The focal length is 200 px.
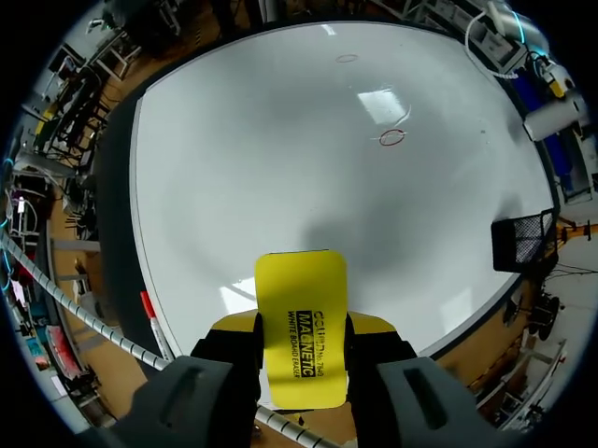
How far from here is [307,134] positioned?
201 millimetres

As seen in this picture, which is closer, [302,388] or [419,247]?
[302,388]

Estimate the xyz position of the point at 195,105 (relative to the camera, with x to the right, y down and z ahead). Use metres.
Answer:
(-0.157, -0.180, 0.213)

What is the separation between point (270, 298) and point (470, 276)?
25.0cm

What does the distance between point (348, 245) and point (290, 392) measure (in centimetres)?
14.1

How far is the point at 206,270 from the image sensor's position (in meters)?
0.191

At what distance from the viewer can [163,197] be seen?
0.200m

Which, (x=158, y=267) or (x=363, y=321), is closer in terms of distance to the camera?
(x=363, y=321)

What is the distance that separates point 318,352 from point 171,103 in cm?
37.2

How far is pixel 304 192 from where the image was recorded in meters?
0.195

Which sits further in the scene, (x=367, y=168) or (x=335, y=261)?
(x=367, y=168)

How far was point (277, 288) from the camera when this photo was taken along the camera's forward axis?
95mm

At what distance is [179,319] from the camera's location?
0.186m

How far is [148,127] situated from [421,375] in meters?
0.401

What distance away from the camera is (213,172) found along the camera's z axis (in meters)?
0.200

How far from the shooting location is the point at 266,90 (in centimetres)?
21.0

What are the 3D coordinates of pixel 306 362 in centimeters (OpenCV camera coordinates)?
(0.1, 7.2, 8.8)
